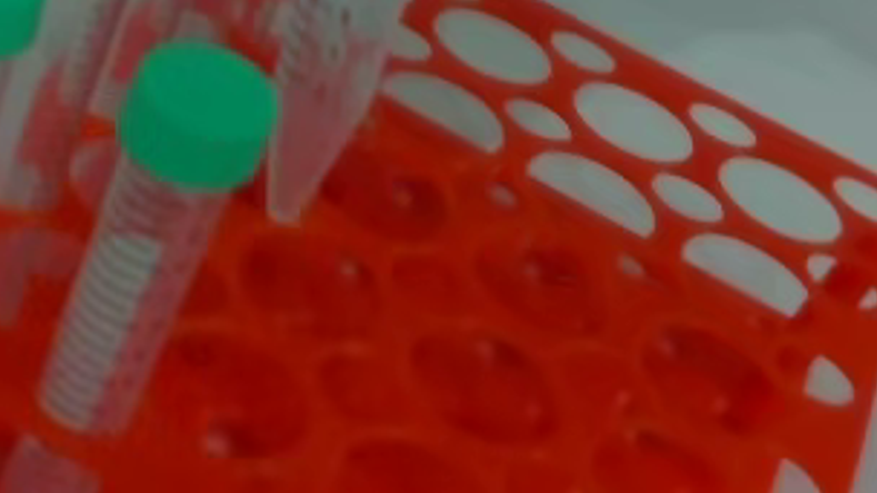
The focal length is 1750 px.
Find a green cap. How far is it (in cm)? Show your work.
Pixel: (197, 113)
Opposite edges: (127, 92), (267, 139)
Span in pixels = √((267 - 127)² + (139 - 92)²) = 148 px
True span ≈ 2.0 cm
Distance = focal length × true span / span in pixels = 1750 × 2.0 / 148 = 23.6 cm
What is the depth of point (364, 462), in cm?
29.2
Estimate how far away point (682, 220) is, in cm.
37.0
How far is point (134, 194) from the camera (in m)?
0.24
